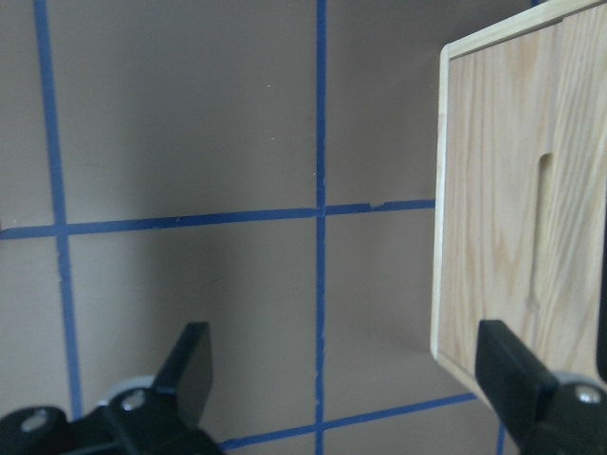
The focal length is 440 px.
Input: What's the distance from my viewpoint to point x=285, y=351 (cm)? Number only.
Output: 45.8
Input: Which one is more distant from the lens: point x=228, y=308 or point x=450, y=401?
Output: point x=450, y=401
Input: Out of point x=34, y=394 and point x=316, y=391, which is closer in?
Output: point x=34, y=394
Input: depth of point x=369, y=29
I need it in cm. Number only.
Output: 42.4
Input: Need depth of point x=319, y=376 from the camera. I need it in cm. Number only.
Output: 47.3
